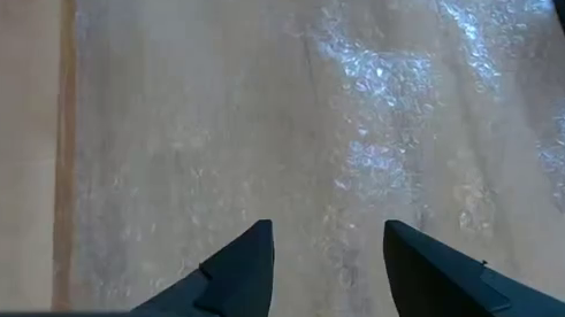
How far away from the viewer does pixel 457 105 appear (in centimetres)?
21.7

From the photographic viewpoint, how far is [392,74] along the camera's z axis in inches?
8.60

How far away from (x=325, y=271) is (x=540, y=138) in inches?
6.17

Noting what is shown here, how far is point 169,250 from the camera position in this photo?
0.17 m

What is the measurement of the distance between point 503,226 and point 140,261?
18.6 cm

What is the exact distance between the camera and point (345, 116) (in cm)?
20.5

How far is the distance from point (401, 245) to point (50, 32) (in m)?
0.21

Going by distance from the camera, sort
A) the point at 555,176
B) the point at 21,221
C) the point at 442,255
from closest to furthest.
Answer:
1. the point at 442,255
2. the point at 21,221
3. the point at 555,176

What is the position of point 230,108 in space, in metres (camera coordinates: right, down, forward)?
(-0.027, -0.026, 0.198)

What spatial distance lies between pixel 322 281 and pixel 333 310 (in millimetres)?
14

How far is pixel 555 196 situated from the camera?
206mm

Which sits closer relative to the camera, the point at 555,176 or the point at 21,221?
the point at 21,221

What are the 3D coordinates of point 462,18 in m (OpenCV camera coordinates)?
(0.116, -0.091, 0.239)

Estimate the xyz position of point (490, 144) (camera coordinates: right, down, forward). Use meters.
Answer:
(0.121, -0.008, 0.211)

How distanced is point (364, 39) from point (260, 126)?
0.281 ft

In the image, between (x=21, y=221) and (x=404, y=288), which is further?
(x=21, y=221)

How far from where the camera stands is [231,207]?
181 millimetres

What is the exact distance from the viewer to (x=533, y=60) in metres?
0.24

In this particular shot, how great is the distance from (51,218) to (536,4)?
1.057 ft

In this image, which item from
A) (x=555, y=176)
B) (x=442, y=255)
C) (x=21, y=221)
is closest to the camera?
(x=442, y=255)

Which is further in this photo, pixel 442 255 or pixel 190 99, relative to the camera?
pixel 190 99

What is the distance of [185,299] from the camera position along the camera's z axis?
0.202 ft

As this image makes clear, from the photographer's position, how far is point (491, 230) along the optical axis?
0.636ft
